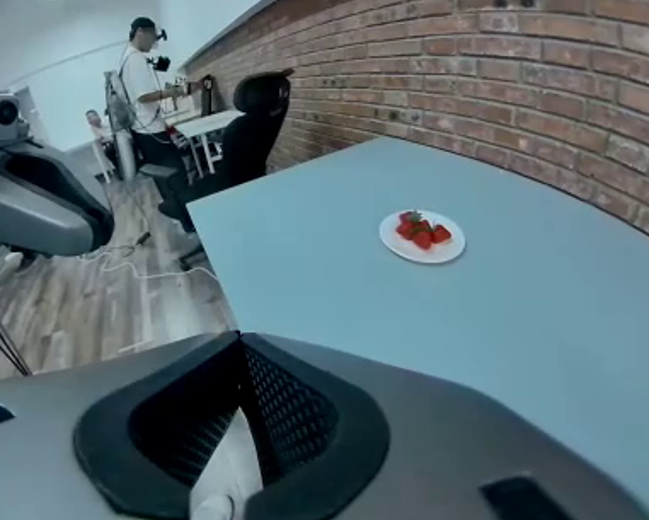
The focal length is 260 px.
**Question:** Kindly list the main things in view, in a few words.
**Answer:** Table, plate, strawberries, office chair, brick wall, people, cables.

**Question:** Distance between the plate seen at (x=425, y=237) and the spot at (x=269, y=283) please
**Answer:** roughly 27.0cm

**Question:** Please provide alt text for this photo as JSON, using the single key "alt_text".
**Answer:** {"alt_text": "A white plate of strawberries on a pale blue table beside a brick wall, with a black office chair and a person wearing a cap in the background."}

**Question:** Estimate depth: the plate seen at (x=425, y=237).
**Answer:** roughly 45.0cm

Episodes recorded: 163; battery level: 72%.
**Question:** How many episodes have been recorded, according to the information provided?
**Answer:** A total of 163 episodes have been recorded.

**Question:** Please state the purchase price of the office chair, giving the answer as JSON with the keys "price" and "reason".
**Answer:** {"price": null, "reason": "The price of the chair cannot be determined from the photo."}

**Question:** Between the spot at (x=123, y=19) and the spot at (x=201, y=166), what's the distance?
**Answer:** roughly 306.7cm

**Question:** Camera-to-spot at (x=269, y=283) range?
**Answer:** roughly 42.0cm

